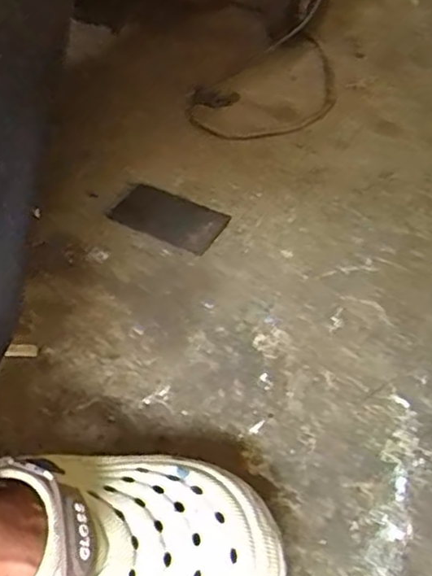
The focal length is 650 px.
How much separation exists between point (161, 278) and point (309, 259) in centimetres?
14.9

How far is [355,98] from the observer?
2.932 feet

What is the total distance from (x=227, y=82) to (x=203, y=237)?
14.15 inches

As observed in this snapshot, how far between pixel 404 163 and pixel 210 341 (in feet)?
1.175

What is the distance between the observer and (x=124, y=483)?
420 millimetres

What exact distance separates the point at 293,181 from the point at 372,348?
0.241m

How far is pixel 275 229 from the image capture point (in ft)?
2.252

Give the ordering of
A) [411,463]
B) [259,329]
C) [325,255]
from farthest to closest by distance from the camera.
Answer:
[325,255] → [259,329] → [411,463]

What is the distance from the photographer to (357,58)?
38.21 inches

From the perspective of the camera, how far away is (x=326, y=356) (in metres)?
0.569

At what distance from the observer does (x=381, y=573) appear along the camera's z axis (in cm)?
44.9

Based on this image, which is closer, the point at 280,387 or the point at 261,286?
the point at 280,387

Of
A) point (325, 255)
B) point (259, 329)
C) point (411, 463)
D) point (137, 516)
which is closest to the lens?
point (137, 516)

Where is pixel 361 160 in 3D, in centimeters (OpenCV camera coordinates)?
(17.2, -15.2, 76.9)

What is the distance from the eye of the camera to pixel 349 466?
49.9 centimetres

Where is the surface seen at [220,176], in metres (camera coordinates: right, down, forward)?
(0.006, -0.132, 0.756)

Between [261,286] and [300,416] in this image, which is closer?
[300,416]

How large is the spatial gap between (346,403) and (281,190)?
277mm

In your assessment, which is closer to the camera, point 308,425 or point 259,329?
point 308,425

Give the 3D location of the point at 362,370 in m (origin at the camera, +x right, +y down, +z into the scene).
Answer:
(0.122, 0.068, 0.563)

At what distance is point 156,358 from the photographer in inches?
22.06

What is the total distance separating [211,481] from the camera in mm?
422

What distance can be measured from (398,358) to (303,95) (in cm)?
45.8
